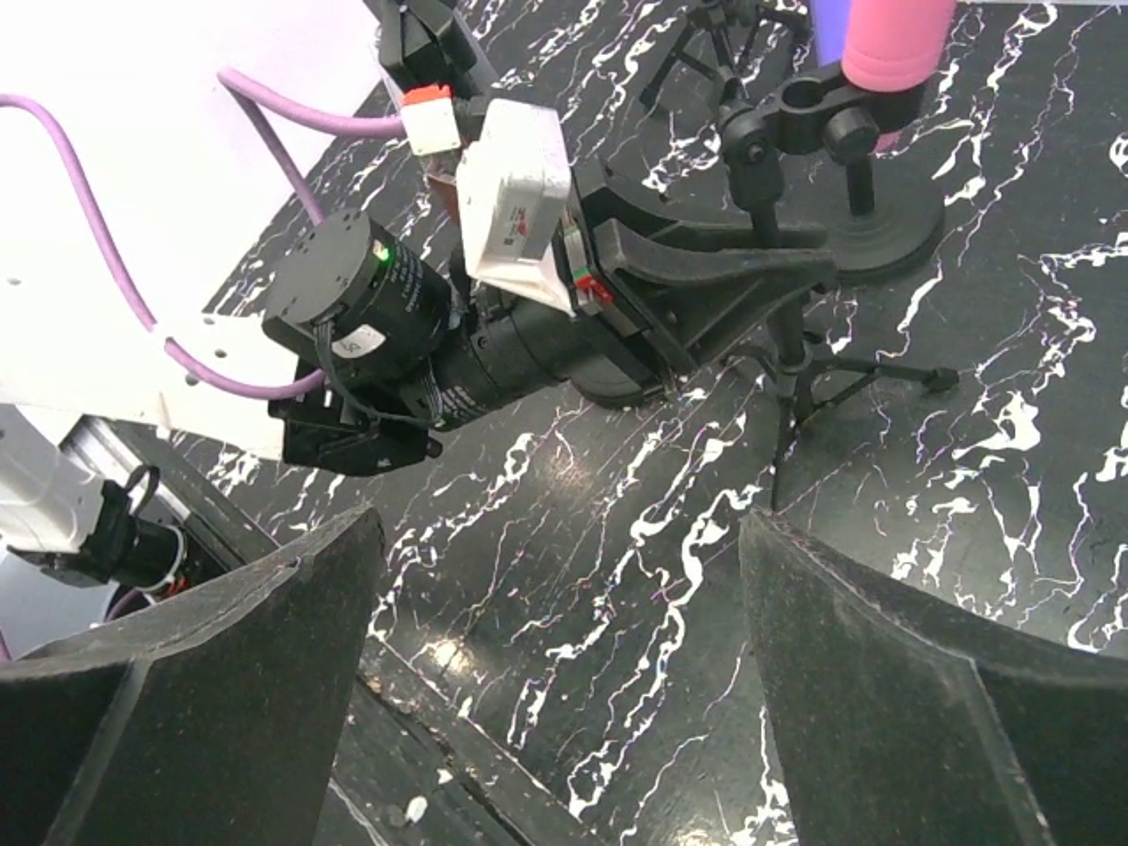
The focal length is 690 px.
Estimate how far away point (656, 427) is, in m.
0.53
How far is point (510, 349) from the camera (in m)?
0.31
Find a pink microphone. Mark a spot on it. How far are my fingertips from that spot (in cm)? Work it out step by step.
Where the fingertips would meet: pixel (557, 522), depth ≈ 14.9 cm
Pink microphone: pixel (894, 36), depth ≈ 22.0 cm
Ahead = object depth - fingertip depth = 22.0 - 14.9 = 7.1 cm
Right of the fingertips ≈ 10.8 cm
Down from the fingertips ≈ -14.6 cm
Straight-line distance = sqrt(ahead^2 + right^2 + down^2) = sqrt(7.1^2 + 10.8^2 + (-14.6)^2) = 19.5 cm
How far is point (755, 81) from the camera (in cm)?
63.6
